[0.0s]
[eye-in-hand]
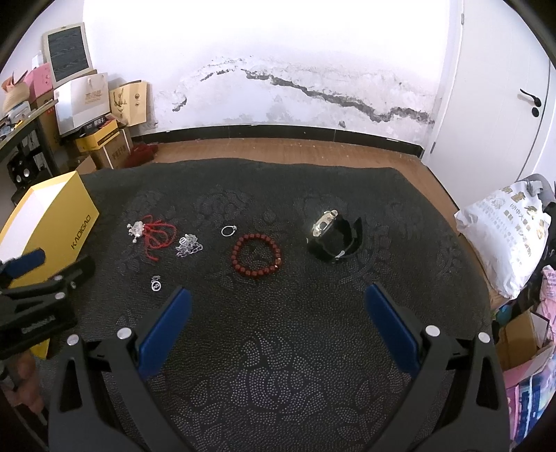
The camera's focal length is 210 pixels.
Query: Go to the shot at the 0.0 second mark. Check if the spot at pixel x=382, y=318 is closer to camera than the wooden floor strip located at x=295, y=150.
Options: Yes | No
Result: Yes
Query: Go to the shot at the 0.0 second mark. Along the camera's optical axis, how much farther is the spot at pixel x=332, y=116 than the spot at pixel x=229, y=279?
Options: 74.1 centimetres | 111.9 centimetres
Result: 111.9 centimetres
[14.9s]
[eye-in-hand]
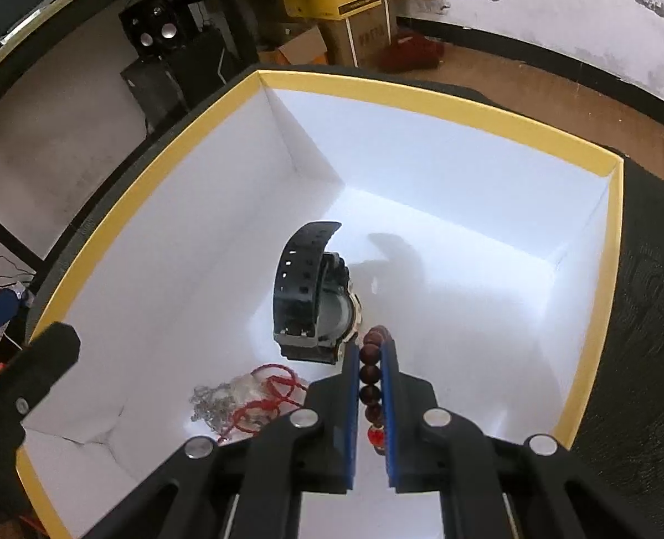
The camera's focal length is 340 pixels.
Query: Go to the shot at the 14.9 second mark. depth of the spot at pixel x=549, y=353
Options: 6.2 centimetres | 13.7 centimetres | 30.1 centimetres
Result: 13.7 centimetres
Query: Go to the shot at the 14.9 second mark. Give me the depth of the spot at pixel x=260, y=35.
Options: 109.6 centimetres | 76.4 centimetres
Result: 109.6 centimetres
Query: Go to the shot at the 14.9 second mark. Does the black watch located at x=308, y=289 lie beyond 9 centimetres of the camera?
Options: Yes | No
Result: Yes
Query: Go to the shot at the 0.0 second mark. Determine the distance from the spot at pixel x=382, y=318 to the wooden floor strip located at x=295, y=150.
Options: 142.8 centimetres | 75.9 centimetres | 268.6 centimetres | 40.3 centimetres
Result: 142.8 centimetres
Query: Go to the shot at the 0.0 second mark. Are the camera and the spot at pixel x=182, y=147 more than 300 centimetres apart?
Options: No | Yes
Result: No
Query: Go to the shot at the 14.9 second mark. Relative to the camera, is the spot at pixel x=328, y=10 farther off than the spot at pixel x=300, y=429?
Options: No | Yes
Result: Yes
